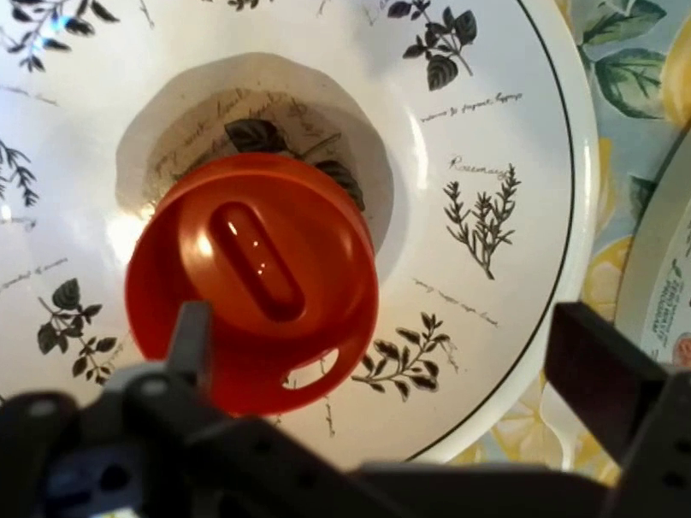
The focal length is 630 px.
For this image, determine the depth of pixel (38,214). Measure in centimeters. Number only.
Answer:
32.8
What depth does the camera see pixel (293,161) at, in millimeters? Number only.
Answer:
302
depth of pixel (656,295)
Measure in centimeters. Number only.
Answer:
32.8
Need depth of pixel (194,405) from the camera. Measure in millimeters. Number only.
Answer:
108
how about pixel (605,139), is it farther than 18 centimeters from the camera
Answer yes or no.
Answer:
yes
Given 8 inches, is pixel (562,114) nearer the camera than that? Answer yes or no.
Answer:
no
